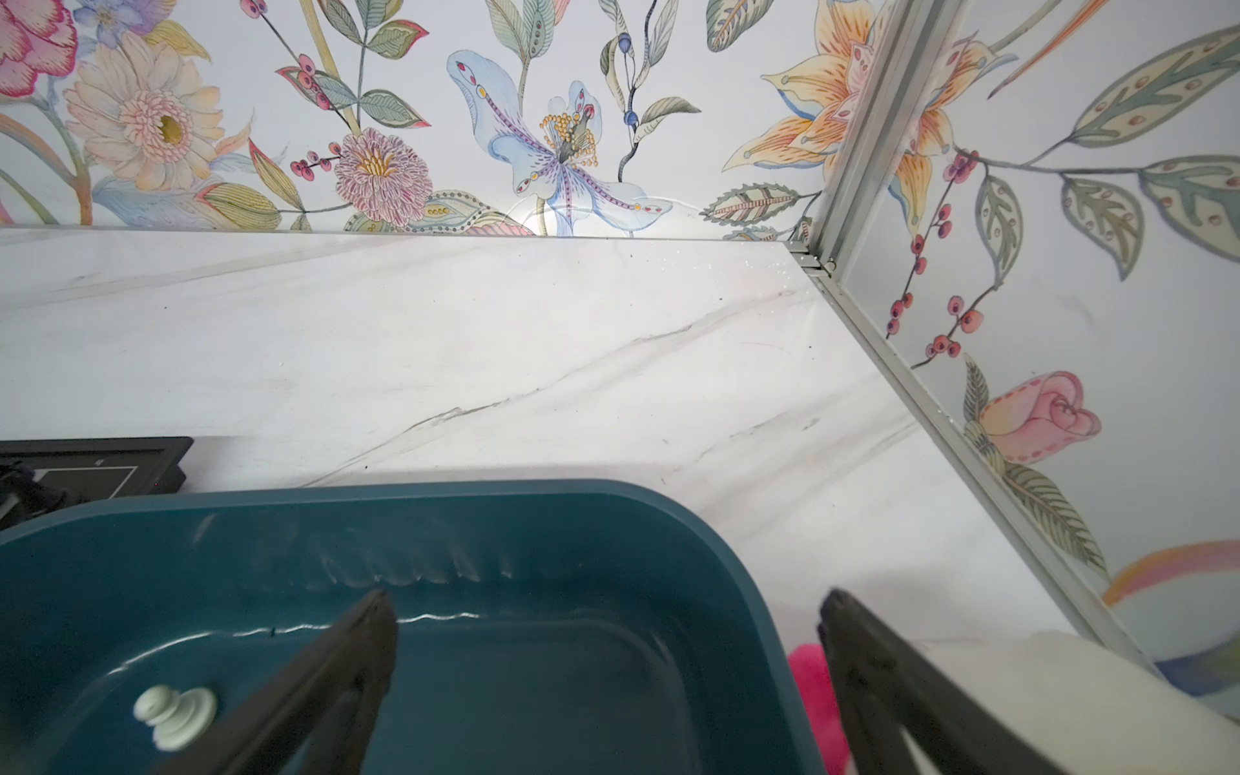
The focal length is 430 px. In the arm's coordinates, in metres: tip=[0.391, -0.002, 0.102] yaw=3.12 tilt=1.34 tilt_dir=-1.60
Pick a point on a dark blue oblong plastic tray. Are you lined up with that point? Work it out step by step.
Dark blue oblong plastic tray: at (591, 652)
Going straight down, the gripper lands at: (585, 730)
Error right in the picture ≈ 0.003 m
Error up in the picture ≈ 0.023 m
Picture right, in the arm's axes = (cos(yaw), sin(yaw)) = (cos(3.12), sin(3.12)) = (-1.000, 0.022)
Picture up, in the arm's axes = (-sin(yaw), cos(yaw)) = (-0.022, -1.000)
Move = error right × picture right + error up × picture up = 0.003 × (-1.000, 0.022) + 0.023 × (-0.022, -1.000) = (-0.004, -0.023) m
Goal = tip + move = (0.391, -0.002) + (-0.004, -0.023) = (0.387, -0.025) m
Length of the move = √((-0.004)² + (-0.023)²) = 0.023 m
Lined up (within 0.02 m)? 0.023 ≥ 0.02, so no
